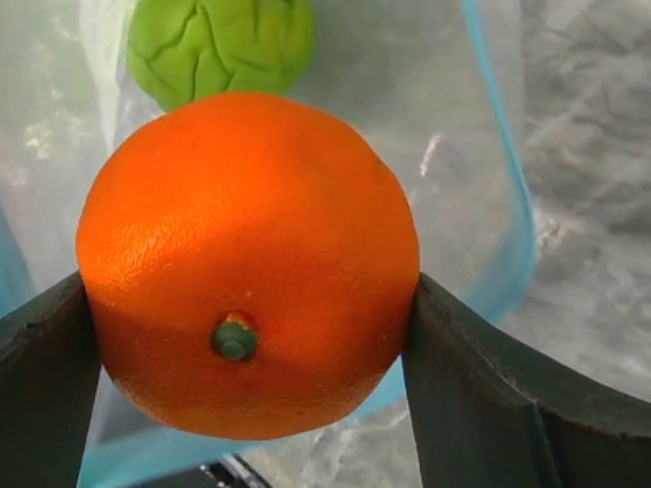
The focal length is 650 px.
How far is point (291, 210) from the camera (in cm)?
11.7
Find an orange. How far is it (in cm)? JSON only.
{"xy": [250, 241], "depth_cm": 11.6}
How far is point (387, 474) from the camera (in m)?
0.30
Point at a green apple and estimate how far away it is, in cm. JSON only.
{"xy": [220, 23], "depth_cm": 22.1}
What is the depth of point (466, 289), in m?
0.26
